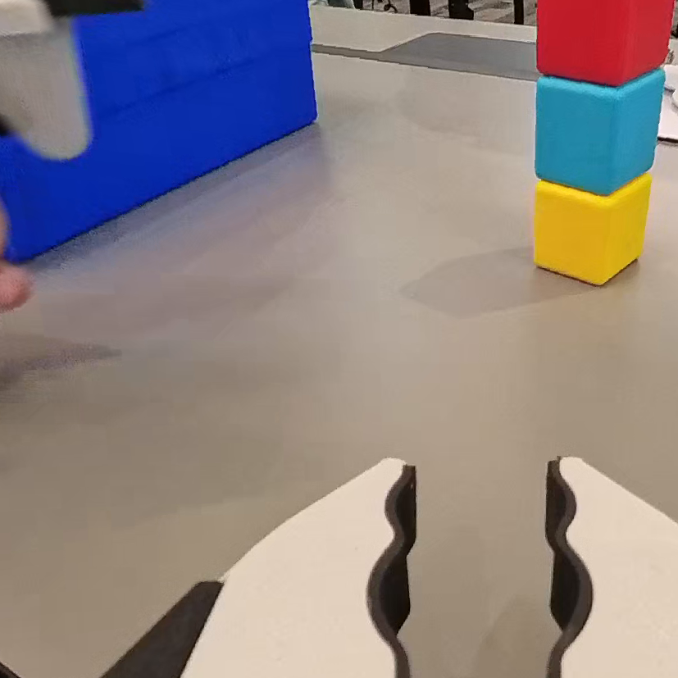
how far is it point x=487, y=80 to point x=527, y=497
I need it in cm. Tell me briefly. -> The actual distance between point x=487, y=80 and point x=527, y=497 is close to 51.5 cm.
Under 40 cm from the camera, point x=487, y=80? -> No.
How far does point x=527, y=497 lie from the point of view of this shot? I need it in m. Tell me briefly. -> From where the picture was taken, point x=527, y=497 is about 0.211 m away.
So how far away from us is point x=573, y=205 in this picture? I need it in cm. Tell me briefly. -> Point x=573, y=205 has a depth from the camera of 31.2 cm.
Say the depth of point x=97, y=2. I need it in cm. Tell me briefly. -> The camera sees point x=97, y=2 at a depth of 27.7 cm.
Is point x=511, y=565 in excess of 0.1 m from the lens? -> Yes.
